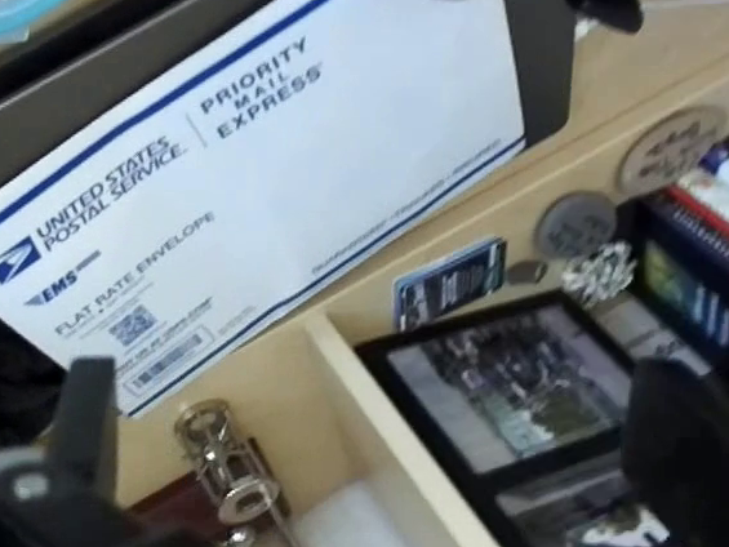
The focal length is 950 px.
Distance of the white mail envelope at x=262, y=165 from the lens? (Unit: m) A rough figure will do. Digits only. 0.51
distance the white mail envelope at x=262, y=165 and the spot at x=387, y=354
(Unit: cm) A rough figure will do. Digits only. 25
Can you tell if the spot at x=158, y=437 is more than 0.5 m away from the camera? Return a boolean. True
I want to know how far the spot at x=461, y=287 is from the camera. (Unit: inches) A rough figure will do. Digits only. 28
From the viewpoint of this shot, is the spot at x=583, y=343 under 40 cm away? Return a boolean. False
